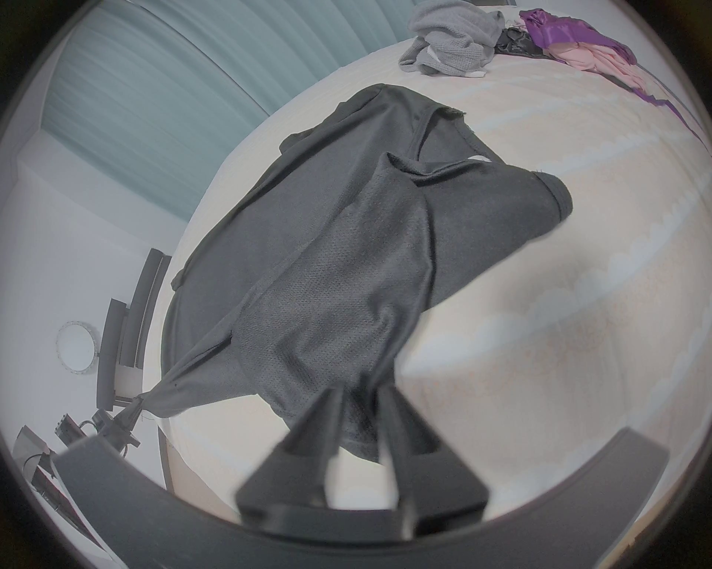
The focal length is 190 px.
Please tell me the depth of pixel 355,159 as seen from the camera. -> Pixel 355,159 sits 16.7 centimeters from the camera.
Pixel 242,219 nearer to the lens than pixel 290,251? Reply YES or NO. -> NO
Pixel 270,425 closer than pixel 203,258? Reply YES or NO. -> YES
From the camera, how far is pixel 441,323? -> In camera coordinates, pixel 441,323 has a depth of 8.9 centimeters.
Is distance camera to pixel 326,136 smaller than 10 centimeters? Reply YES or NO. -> NO
